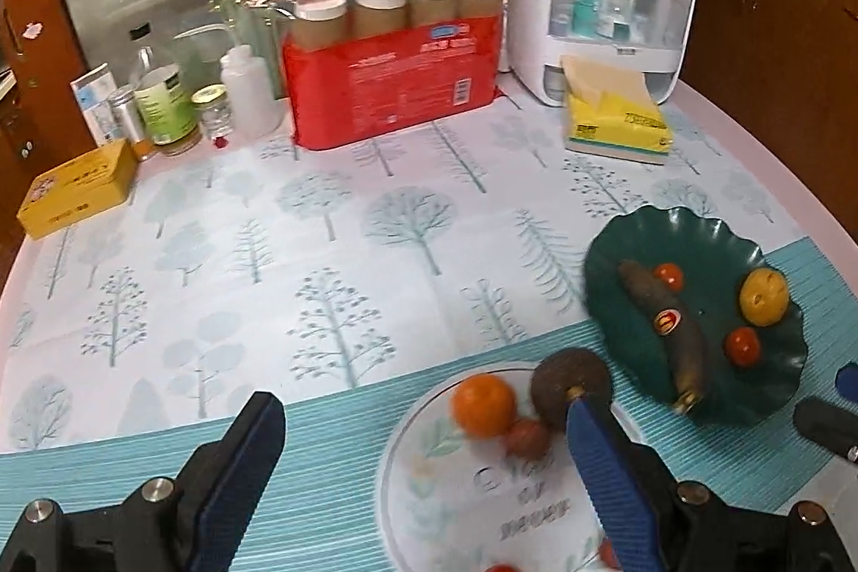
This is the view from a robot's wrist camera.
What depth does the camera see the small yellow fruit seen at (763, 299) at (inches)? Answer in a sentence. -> The camera is separated from the small yellow fruit seen at (763, 299) by 12.6 in.
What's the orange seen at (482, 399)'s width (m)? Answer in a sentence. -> The width across the orange seen at (482, 399) works out to 0.043 m.
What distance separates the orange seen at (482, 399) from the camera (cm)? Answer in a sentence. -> The range from the camera to the orange seen at (482, 399) is 29.0 cm.
